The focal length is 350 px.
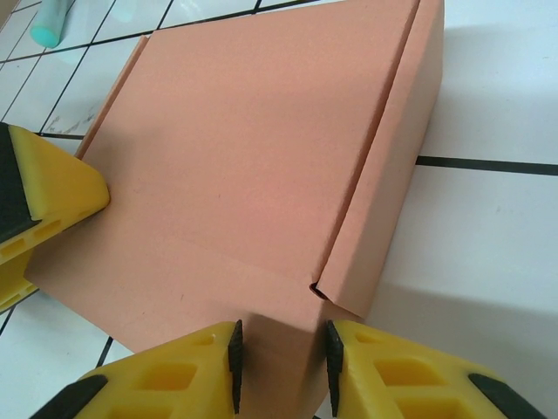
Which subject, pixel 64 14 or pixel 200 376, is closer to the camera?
pixel 200 376

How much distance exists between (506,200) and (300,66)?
82mm

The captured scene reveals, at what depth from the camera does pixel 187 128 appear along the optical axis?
136 millimetres

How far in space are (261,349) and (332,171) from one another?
0.171 ft

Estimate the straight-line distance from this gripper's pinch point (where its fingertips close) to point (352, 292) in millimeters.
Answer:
23

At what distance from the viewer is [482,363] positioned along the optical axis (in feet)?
0.325

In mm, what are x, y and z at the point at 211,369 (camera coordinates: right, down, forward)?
(-13, 30, 66)

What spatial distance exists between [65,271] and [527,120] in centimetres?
18.4

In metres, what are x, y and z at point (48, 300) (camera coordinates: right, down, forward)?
(-0.139, 0.053, 0.206)

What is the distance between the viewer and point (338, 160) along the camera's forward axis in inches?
3.88

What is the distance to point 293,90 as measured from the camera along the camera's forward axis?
0.116 m

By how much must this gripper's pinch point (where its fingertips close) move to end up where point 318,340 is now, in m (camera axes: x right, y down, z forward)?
(0.008, -0.002, -0.005)

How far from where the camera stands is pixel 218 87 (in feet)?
0.448

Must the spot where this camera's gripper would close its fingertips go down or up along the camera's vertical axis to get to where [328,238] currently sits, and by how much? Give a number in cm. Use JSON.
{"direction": "up", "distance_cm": 2.8}

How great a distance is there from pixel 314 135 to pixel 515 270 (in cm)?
7.4

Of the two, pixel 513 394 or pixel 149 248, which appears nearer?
pixel 513 394

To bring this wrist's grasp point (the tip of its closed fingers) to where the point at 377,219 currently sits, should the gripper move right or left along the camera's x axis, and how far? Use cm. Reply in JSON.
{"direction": "right", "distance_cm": 2.7}

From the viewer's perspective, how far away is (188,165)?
0.128 metres

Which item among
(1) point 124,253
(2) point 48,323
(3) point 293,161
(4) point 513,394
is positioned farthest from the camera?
(2) point 48,323

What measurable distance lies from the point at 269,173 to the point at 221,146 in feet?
0.084

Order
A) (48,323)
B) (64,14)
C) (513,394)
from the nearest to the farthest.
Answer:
(513,394), (48,323), (64,14)

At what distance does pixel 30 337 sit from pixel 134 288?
0.439 feet

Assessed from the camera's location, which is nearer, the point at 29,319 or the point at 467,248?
the point at 467,248

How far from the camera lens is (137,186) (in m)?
0.138

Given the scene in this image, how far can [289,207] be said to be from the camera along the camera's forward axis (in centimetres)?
10.0

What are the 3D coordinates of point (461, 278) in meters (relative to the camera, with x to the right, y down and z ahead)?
(0.059, 0.021, 0.110)

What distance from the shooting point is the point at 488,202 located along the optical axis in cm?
11.4
